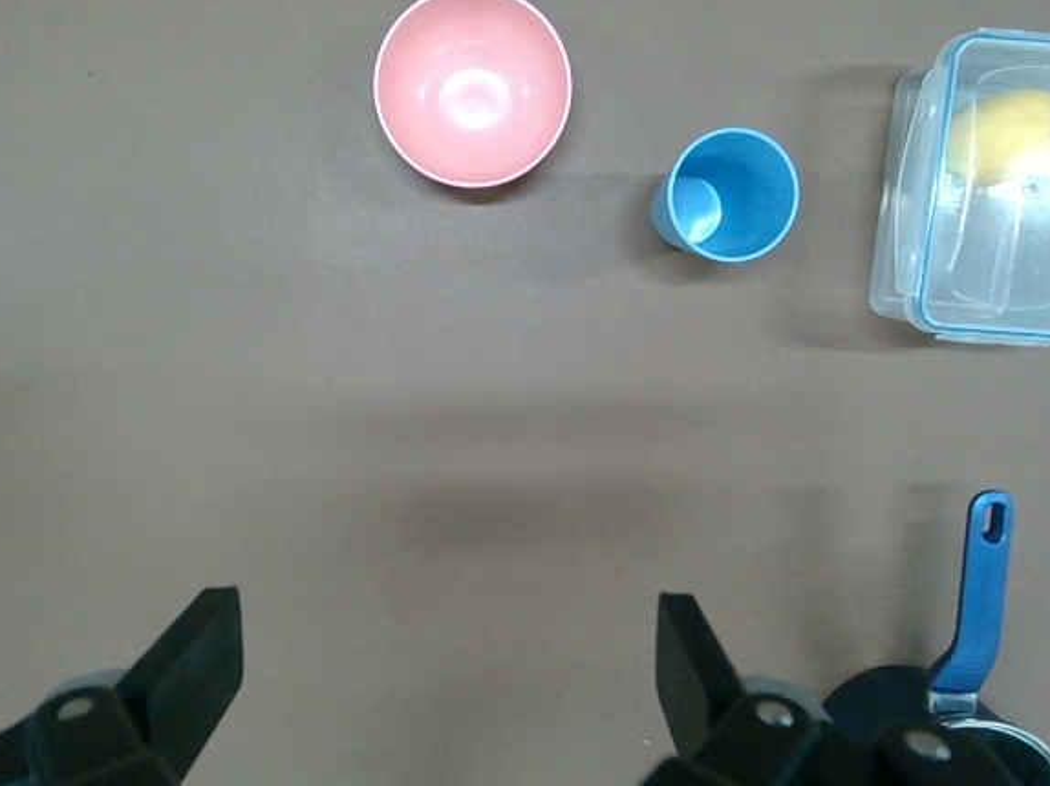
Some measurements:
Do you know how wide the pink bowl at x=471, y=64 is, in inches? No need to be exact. approx. 5 inches
